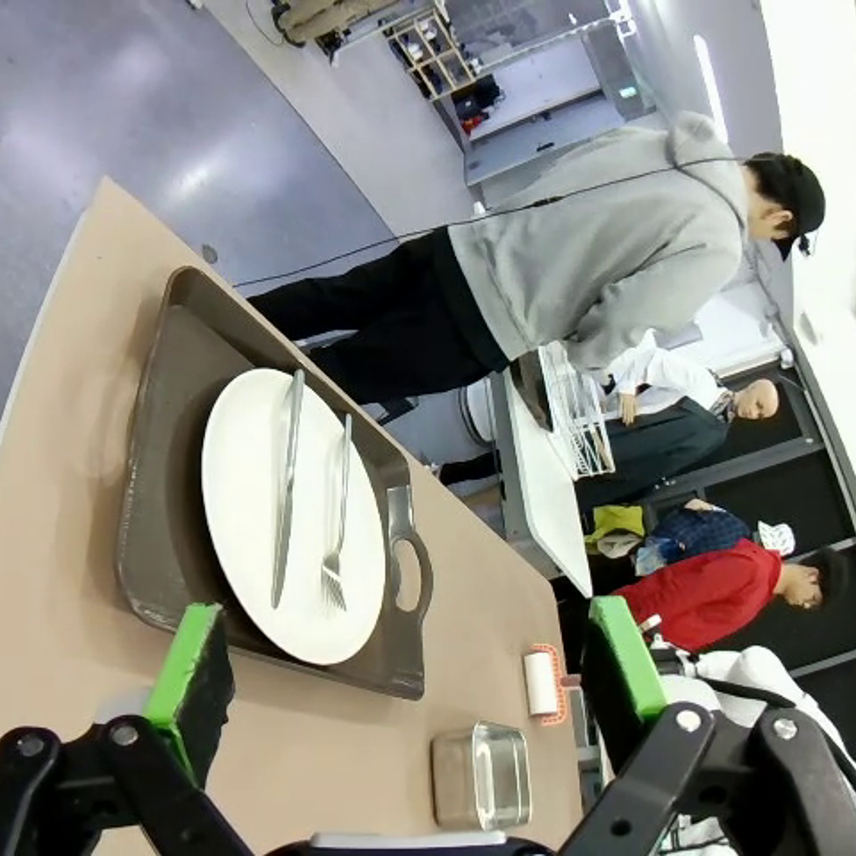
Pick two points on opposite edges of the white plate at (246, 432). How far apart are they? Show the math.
True size ≈ 25.0 cm
Edge pixels: (253, 372), (332, 662)
Apparent size = √((332 − 253)² + (662 − 372)²) = 301 px
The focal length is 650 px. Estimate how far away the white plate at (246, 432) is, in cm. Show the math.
Distance from the camera = focal length × true size / apparent size = 650 × 25.0 / 301 = 54.0 cm
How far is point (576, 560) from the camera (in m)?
1.691
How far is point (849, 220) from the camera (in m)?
3.065
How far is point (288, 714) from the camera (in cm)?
46.8
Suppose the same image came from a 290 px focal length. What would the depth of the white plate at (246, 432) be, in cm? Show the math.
Distance from the camera = focal length × true size / apparent size = 290 × 25.0 / 301 = 24.1 cm
